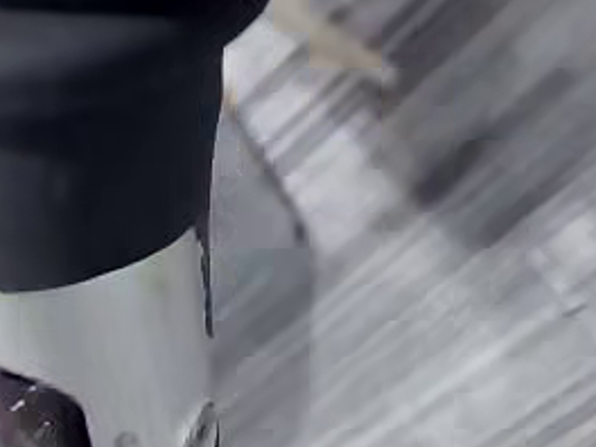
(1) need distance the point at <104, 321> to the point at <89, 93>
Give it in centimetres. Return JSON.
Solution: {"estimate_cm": 2.5}
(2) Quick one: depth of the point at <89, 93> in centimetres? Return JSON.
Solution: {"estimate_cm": 4.9}
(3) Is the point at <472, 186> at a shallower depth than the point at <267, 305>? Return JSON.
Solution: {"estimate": true}
